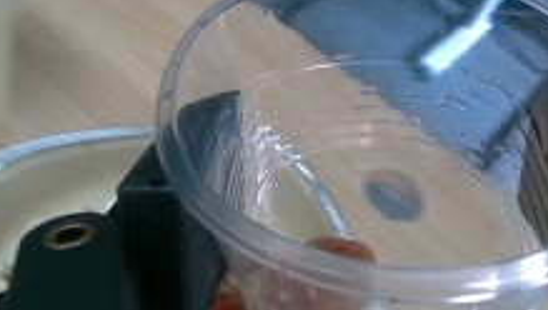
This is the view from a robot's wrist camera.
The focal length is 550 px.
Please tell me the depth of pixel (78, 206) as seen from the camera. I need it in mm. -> roughly 222 millimeters
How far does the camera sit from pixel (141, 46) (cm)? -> roughly 44.4 centimeters
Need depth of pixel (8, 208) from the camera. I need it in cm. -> roughly 20.5 centimeters
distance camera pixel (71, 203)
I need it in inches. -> roughly 8.7 inches
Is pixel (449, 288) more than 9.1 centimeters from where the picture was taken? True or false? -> false
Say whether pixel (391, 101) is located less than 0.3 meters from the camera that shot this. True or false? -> true
